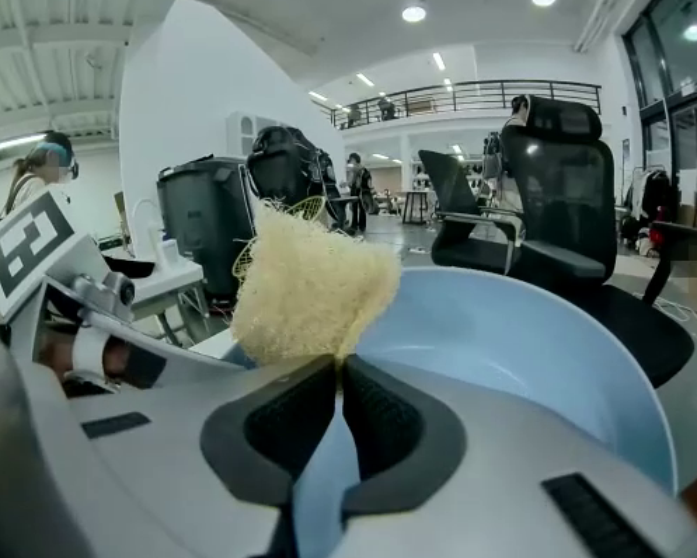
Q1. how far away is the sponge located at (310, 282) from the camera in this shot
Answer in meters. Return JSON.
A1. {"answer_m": 0.11}

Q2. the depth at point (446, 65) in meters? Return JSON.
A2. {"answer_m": 3.32}

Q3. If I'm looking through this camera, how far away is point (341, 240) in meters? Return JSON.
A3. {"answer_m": 0.11}

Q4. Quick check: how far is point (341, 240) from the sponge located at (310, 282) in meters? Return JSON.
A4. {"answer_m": 0.03}

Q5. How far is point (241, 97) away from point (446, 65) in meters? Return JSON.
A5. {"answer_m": 4.89}

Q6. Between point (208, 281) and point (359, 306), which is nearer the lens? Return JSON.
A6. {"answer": "point (359, 306)"}

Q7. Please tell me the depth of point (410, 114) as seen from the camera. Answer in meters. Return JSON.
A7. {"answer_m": 4.46}

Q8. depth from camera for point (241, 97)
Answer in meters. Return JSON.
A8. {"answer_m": 2.02}

